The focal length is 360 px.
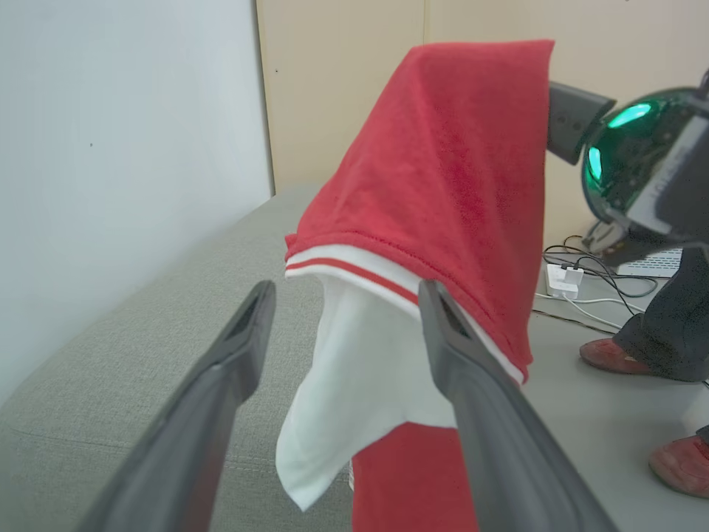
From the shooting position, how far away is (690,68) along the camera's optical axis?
1.162 meters

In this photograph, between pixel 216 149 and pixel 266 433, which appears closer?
pixel 266 433

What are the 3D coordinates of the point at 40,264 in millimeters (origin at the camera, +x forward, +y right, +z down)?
(482, -443, -2)

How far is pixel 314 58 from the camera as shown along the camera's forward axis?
3.600 ft

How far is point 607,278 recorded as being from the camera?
4.118 ft

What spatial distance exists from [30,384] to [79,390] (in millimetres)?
68

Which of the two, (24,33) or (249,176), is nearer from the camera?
(24,33)

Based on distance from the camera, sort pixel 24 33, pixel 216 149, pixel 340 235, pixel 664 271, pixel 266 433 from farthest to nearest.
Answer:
pixel 664 271, pixel 216 149, pixel 24 33, pixel 266 433, pixel 340 235

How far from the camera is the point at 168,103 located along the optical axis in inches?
29.26

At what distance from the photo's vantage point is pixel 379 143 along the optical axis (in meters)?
0.167

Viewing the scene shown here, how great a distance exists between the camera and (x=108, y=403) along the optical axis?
32.7 centimetres

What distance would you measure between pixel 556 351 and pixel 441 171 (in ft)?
3.161

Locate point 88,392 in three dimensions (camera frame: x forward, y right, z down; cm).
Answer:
(33.6, -26.2, 12.5)

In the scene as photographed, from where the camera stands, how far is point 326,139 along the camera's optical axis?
1.181 m

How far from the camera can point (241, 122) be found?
1076mm

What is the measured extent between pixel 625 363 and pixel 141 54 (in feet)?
4.007

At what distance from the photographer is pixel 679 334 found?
2.475 ft

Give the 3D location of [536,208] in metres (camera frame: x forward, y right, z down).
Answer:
(0.158, 0.078, -0.025)

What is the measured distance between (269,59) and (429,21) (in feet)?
1.592

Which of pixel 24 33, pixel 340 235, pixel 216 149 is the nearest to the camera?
pixel 340 235

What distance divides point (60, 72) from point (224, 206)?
1.651 feet

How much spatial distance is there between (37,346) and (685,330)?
1.173m
